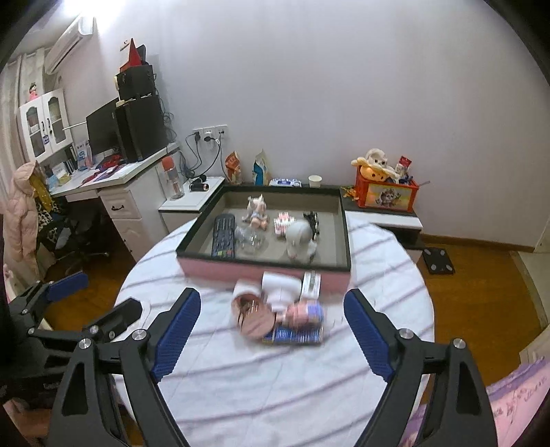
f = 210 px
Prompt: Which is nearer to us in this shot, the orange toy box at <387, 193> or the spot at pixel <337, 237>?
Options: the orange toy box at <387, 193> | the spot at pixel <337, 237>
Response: the spot at pixel <337, 237>

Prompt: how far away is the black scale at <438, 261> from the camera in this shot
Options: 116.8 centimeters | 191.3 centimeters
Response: 116.8 centimeters

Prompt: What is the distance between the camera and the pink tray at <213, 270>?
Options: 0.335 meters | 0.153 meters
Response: 0.335 meters

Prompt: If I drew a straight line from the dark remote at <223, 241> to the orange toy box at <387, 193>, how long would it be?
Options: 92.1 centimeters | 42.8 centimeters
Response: 92.1 centimeters

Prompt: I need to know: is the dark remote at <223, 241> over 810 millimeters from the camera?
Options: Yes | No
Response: No

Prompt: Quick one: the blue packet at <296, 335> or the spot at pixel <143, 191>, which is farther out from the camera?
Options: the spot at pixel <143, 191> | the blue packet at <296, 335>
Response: the spot at pixel <143, 191>

